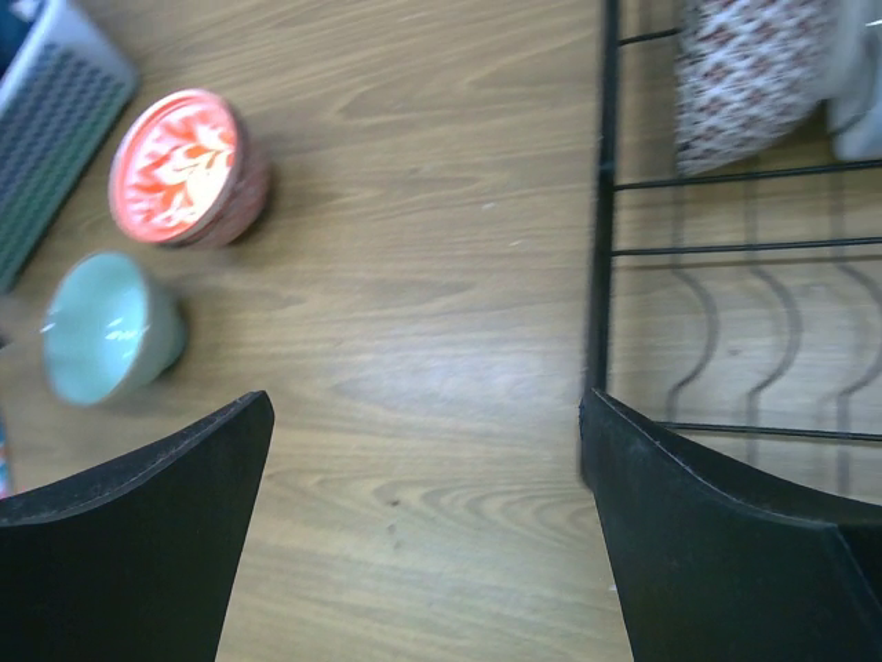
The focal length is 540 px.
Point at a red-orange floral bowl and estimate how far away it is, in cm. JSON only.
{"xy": [188, 185], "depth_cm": 43.0}
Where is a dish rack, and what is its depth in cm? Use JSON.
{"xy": [841, 251], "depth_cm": 26.8}
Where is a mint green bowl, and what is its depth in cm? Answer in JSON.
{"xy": [115, 331], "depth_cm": 44.5}
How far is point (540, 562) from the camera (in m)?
0.302
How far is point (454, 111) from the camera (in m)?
0.376
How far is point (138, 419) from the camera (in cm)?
45.2
